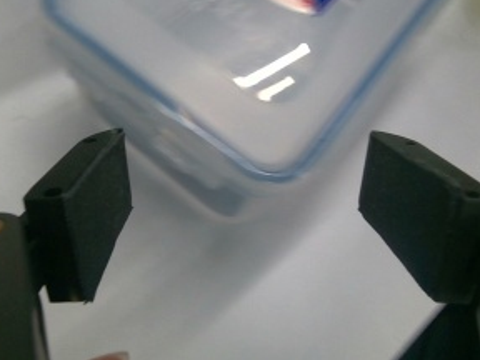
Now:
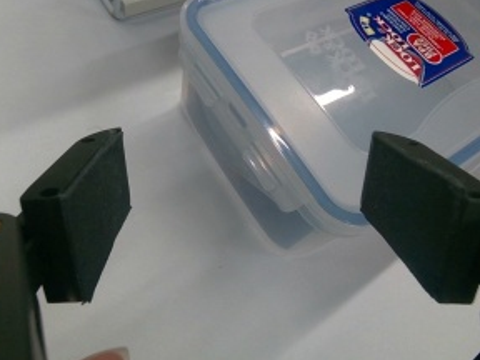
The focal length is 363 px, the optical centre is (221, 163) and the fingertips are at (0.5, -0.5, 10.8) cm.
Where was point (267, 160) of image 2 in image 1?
[179, 144]
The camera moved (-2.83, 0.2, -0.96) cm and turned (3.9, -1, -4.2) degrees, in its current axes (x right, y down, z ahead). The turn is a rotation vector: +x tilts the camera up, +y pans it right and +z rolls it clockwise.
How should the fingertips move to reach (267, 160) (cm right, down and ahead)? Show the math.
Same point in image 1: (179, 144)
Lens distortion: small
Corrected for the turn = (179, 144) rotated by (-3.9, 1, 4.2) degrees = (186, 166)
Disparity in x = 186 − 267 = -81 px
Pixels from centre = 186 − 221 = -35 px
Depth = (focal length × move right − pixels from centre × move ahead) / disparity = (363 × (-2.83) − (-35) × (-0.96)) / (-81) = (-1027.29 − 33.6) / (-81) = -1060.89 / (-81) = 13.1 cm
Right of the camera = (x − centre x) × depth / focal length = (267 − 221) × 13.1 / 363 = 1.7 cm
Down from the camera = (y − centre y) × depth / focal length = (160 − 163) × 13.1 / 363 = -0.1 cm
From the fingertips = (right, down, depth) − fingertips = (1.7, -0.1, 13.1) − (0.5, -0.5, 10.8) = (1.2, 0.4, 2.3) cm
Between the fingers? no
